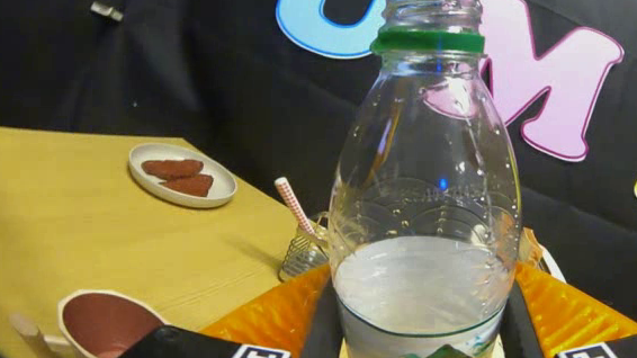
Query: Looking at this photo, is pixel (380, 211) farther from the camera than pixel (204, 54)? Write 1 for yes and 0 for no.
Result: 0
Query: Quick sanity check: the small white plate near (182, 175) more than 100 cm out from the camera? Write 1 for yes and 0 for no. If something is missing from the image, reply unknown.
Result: 0
